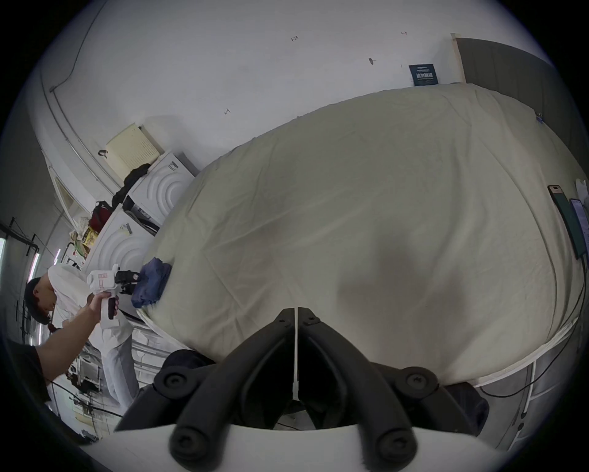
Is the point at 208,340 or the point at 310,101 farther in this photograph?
the point at 310,101

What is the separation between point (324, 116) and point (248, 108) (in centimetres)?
59.9

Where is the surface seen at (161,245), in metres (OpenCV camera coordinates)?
(-0.649, 0.045, 0.692)

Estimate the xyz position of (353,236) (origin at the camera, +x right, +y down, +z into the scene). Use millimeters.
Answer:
(88, 1, 251)

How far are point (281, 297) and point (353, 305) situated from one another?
10.8cm

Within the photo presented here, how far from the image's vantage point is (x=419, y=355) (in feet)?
0.40

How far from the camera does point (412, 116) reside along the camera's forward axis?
367 mm

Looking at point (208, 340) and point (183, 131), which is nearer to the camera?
point (208, 340)

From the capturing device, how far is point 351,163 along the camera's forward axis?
357 millimetres

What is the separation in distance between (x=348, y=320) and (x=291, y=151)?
536mm

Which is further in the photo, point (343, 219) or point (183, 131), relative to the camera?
point (183, 131)

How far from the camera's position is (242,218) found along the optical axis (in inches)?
16.95

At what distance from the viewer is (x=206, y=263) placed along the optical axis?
0.40 m

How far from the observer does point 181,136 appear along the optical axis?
1.14 m

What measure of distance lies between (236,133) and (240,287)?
3.989 ft

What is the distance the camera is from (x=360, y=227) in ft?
0.83

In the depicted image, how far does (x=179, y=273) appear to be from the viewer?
17.48 inches

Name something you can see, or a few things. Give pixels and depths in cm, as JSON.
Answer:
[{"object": "shirt", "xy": [150, 285], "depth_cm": 43.4}]
